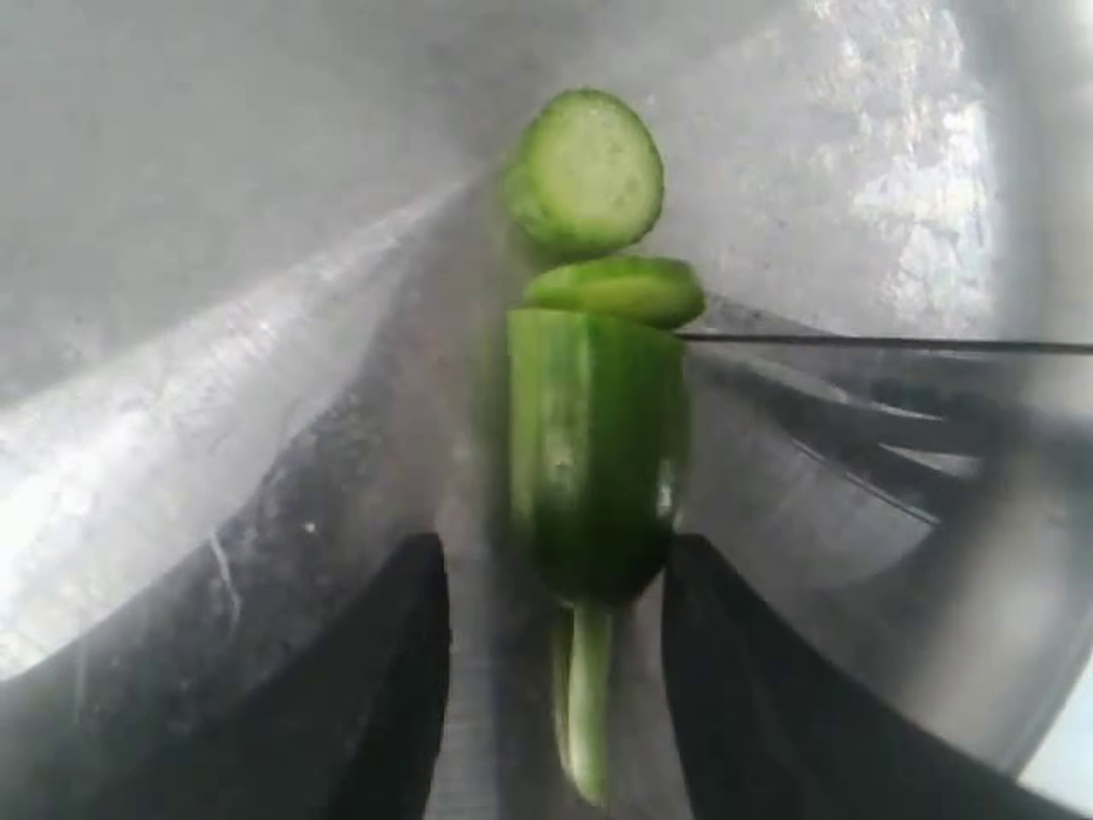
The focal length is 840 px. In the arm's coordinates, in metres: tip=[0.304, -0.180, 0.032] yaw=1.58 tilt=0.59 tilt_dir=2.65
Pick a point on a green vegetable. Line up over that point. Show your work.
Green vegetable: pixel (596, 451)
Where the gripper would land: (555, 596)
Gap right in the picture ~ 0.000 m
Gap up in the picture ~ 0.020 m
Picture right, in the arm's axes = (cos(yaw), sin(yaw)) = (cos(1.58), sin(1.58)) = (-0.009, 1.000)
Picture up, in the arm's axes = (-sin(yaw), cos(yaw)) = (-1.000, -0.009)
Move = gap right * picture right + gap up * picture up = 0.000 * (-0.009, 1.000) + 0.020 * (-1.000, -0.009) = (-0.020, 0.000) m
Target = tip + move = (0.304, -0.180) + (-0.020, 0.000) = (0.284, -0.180) m
Distance to move = sqrt((-0.020)**2 + 0.000**2) = 0.02000 m
Lined up before the move (within 0.02 m)? 0.02000 >= 0.02, so no
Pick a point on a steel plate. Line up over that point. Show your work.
Steel plate: pixel (241, 204)
Where the gripper would land: (555, 596)
Gap right in the picture ~ -0.044 m
Gap up in the picture ~ 0.057 m
Picture right, in the arm's axes = (cos(yaw), sin(yaw)) = (cos(1.58), sin(1.58)) = (-0.009, 1.000)
Picture up, in the arm's axes = (-sin(yaw), cos(yaw)) = (-1.000, -0.009)
Move = gap right * picture right + gap up * picture up = -0.044 * (-0.009, 1.000) + 0.057 * (-1.000, -0.009) = (-0.057, -0.045) m
Target = tip + move = (0.304, -0.180) + (-0.057, -0.045) = (0.247, -0.225) m
Distance to move = sqrt((-0.057)**2 + (-0.045)**2) = 0.073 m
Lined up before the move (within 0.02 m)? 0.073 >= 0.02, so no
